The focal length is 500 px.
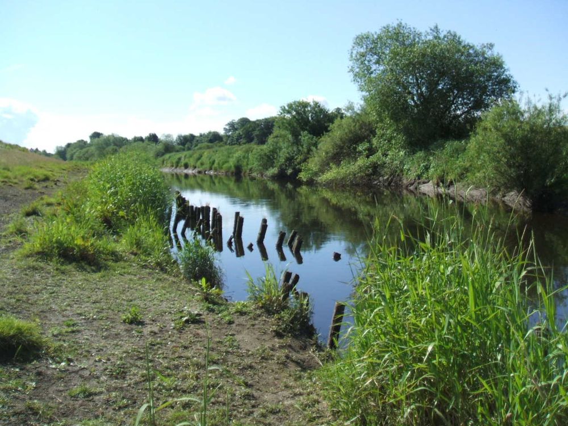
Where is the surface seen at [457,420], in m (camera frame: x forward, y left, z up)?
(3.88, -1.33, -1.60)

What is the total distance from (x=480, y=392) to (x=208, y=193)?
107ft

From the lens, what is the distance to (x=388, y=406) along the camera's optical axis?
13.3 ft

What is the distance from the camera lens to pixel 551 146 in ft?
63.9

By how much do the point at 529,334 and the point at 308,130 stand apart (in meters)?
45.7

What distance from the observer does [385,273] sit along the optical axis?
489 cm

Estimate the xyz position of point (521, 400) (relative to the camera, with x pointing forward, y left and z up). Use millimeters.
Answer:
(3211, -1513, -1195)

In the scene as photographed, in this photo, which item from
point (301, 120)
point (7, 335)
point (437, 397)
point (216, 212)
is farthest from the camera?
point (301, 120)

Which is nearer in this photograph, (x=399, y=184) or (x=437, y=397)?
(x=437, y=397)

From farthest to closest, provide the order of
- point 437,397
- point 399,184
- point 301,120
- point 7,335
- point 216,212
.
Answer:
1. point 301,120
2. point 399,184
3. point 216,212
4. point 7,335
5. point 437,397

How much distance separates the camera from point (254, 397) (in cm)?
472

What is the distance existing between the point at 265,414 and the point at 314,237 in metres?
13.0

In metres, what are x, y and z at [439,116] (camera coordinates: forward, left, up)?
(33.09, -10.19, 6.35)

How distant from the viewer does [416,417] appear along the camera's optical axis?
153 inches

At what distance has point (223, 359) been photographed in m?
5.50

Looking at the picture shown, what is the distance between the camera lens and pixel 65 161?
4647cm

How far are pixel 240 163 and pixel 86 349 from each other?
54.8m

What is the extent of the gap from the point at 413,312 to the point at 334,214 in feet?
61.4

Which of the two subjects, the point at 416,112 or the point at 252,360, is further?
the point at 416,112

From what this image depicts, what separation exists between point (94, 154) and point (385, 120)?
113 feet

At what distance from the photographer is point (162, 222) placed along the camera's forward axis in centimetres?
1584

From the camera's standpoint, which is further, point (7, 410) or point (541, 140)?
point (541, 140)

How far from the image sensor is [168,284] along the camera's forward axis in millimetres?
8258
